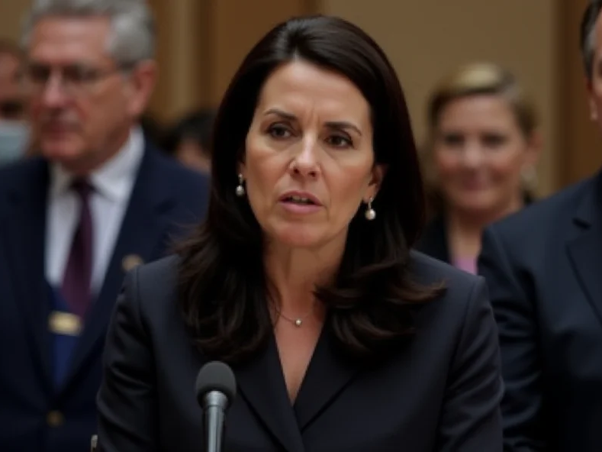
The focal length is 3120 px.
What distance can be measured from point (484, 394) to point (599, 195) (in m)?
0.98

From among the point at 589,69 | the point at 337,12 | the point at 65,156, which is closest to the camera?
the point at 589,69

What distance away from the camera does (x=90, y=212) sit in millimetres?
8539

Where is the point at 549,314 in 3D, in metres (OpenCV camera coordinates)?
(0.50, 0.18, 6.25)

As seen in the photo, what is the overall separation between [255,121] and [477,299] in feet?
1.75

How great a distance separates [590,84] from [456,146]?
3.54m

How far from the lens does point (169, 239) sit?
8.30m

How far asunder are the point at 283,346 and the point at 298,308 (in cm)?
12

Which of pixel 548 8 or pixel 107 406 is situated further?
pixel 548 8

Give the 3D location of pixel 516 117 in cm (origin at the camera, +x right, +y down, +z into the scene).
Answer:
(71, -35, 1026)

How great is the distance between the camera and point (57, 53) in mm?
8781

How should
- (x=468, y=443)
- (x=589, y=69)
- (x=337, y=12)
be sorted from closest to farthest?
(x=468, y=443), (x=589, y=69), (x=337, y=12)

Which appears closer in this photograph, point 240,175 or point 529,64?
point 240,175

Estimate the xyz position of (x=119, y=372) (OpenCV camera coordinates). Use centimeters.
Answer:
(-33, 27, 575)

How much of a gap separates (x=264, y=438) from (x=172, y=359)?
0.88ft

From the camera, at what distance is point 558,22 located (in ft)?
48.6

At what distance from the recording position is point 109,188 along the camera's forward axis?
8649 millimetres

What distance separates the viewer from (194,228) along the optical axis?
637 cm

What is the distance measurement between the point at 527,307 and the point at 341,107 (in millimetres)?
881

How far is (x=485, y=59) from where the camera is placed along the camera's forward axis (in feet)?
49.0

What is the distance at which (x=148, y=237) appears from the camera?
27.5ft

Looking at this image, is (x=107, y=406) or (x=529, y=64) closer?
(x=107, y=406)

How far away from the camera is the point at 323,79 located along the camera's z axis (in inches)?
223
